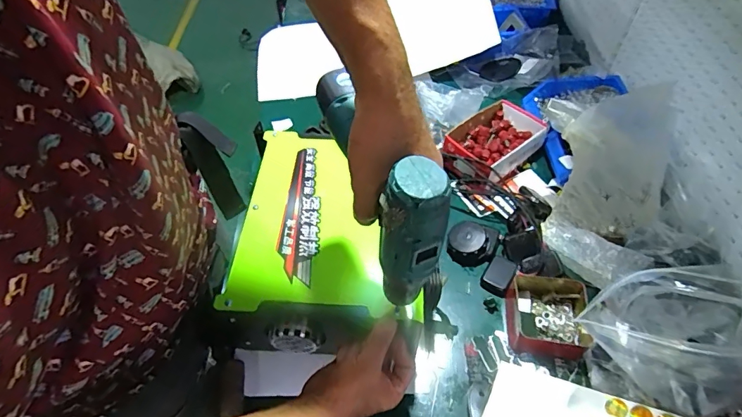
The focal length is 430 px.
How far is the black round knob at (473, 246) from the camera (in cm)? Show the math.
Edge pixels: (447, 243), (498, 243)
Physical span ≈ 8.4 cm
Apparent span = 498 − 447 = 51 px
Distance from the camera = focal length × physical span ÷ apparent span = 430 × 8.4 ÷ 51 = 70.8 cm
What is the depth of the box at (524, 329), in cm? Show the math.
Edge pixels: (504, 302), (587, 302)
Physical span ≈ 11.8 cm
Apparent span = 587 − 504 = 83 px
Distance from the camera = focal length × physical span ÷ apparent span = 430 × 11.8 ÷ 83 = 61.1 cm
